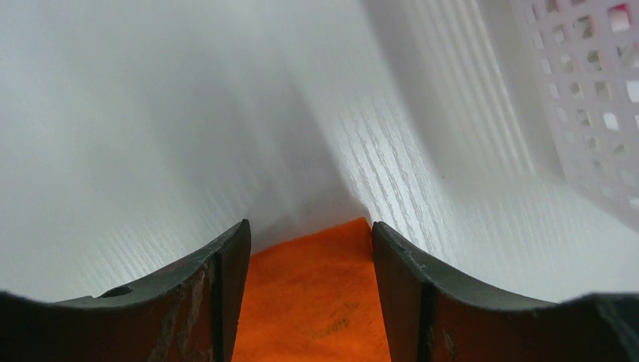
From the lens, the orange t-shirt located at (316,302) is about sixteen centimetres away.
The surface at (504,41) sits fifteen centimetres from the camera.
In this image, the depth of the surface at (328,17) is roughly fourteen centimetres.
